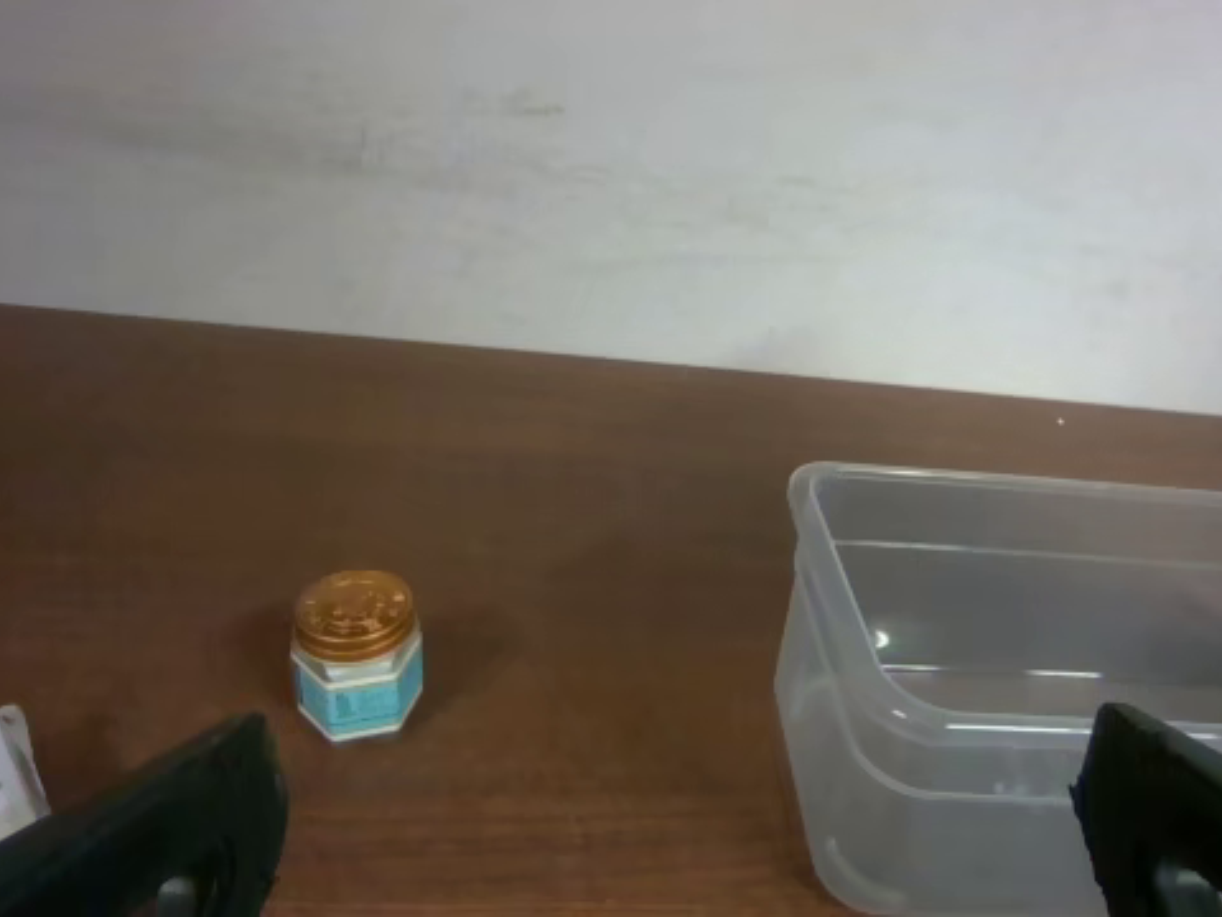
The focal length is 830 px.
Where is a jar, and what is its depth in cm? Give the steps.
Pixel: (357, 632)
Edges: (356, 571), (356, 737)
Apparent span = 737 - 571 = 166 px
Actual span: about 5.8 cm
Depth = focal length * actual span / apparent span = 830 * 5.8 / 166 = 29.0 cm
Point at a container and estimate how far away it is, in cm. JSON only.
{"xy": [1011, 599], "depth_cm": 34.9}
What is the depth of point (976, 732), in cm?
21.2
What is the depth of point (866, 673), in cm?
22.9
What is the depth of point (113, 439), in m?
0.443
